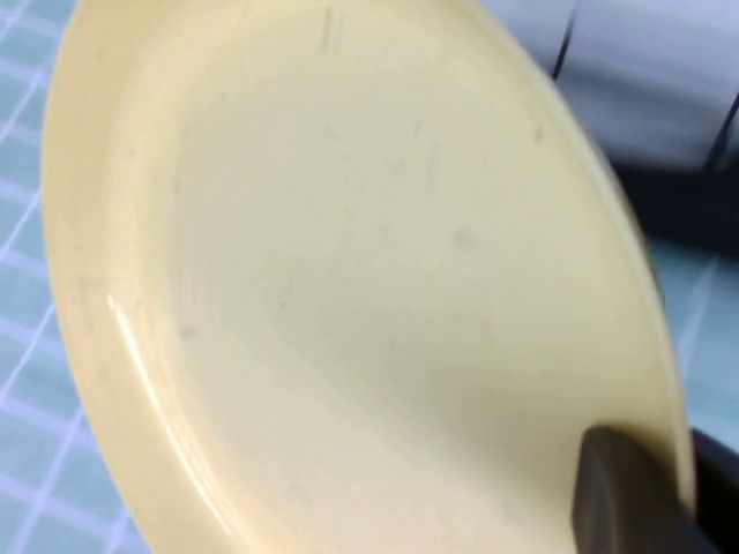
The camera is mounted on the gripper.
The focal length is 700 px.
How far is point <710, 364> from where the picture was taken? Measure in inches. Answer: 14.2
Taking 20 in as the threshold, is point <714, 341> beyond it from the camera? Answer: no
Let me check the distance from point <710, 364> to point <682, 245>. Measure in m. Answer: 0.065
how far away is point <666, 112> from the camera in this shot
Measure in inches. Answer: 15.0
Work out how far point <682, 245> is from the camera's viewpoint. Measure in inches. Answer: 14.9
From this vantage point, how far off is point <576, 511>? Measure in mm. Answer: 117
